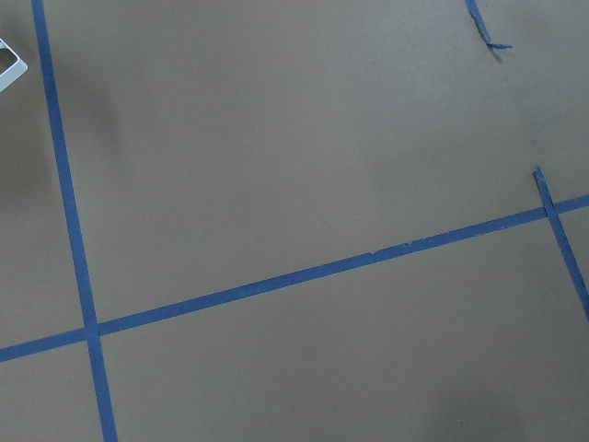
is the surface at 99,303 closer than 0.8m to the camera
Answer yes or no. yes
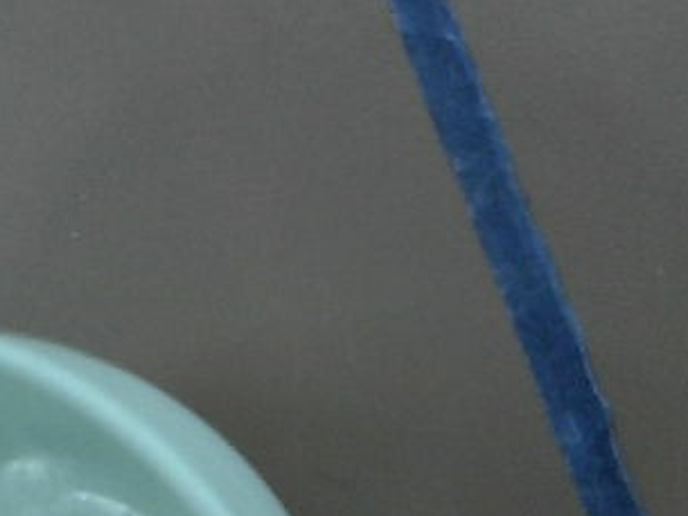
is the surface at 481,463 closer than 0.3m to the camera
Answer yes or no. yes
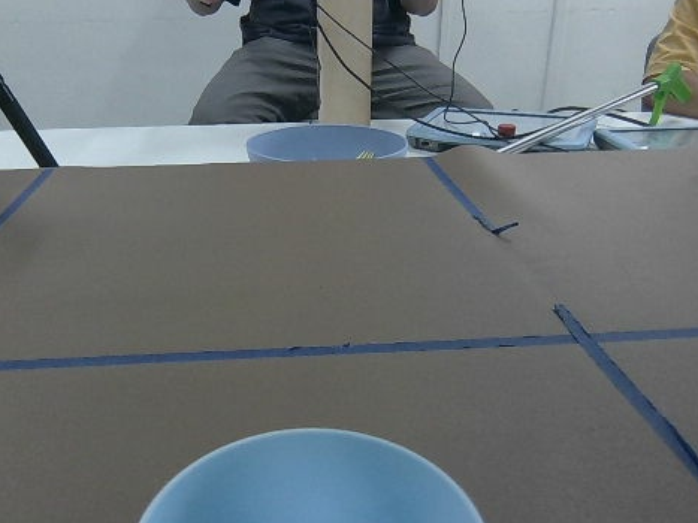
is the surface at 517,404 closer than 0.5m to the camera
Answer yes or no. yes
